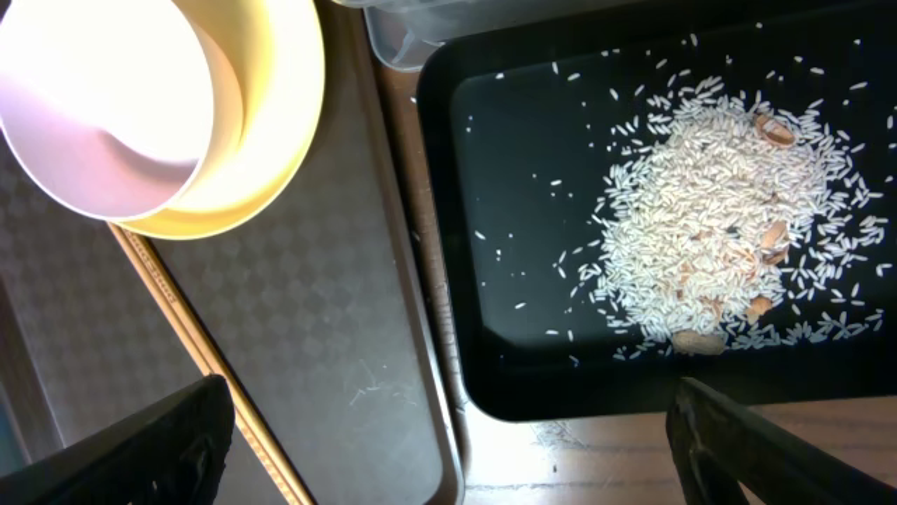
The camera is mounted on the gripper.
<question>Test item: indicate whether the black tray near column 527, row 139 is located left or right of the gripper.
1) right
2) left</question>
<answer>1</answer>
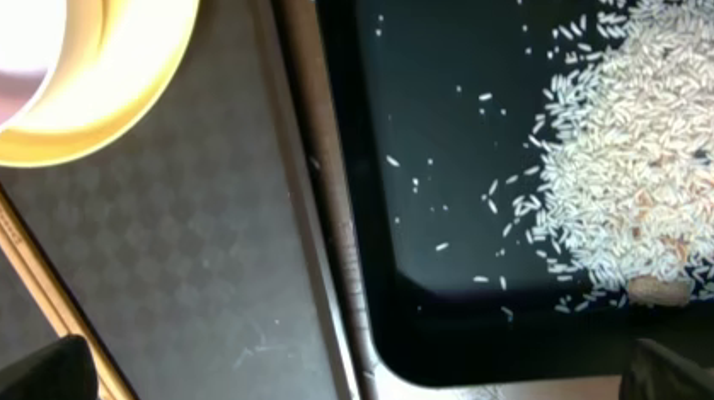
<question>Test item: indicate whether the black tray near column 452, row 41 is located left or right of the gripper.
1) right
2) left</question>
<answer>1</answer>
